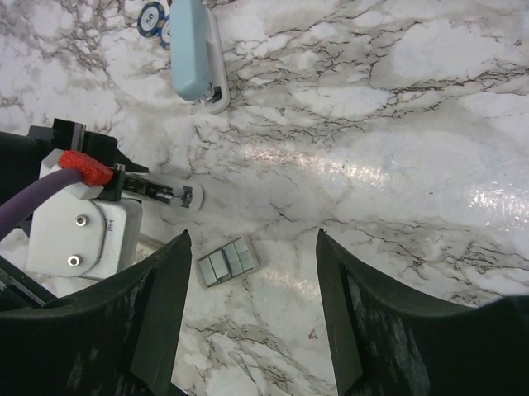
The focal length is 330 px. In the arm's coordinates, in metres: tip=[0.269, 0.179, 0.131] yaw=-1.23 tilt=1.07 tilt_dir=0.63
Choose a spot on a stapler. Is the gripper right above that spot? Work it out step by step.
Stapler: pixel (197, 61)
Spot straight below the gripper: (329, 241)
Offset right in the picture ≈ -0.089 m
Offset up in the picture ≈ 0.147 m
Picture right, in the arm's axes = (cos(yaw), sin(yaw)) = (cos(-1.23), sin(-1.23)) = (0.334, -0.942)
Picture up, in the arm's axes = (-sin(yaw), cos(yaw)) = (0.942, 0.334)
Move = offset right × picture right + offset up × picture up = -0.089 × (0.334, -0.942) + 0.147 × (0.942, 0.334) = (0.109, 0.133) m
Target = tip + move = (0.269, 0.179) + (0.109, 0.133) = (0.378, 0.312) m
Distance to move = √(0.109² + 0.133²) = 0.172 m
Lined up (within 0.02 m)? 0.172 ≥ 0.02, so no
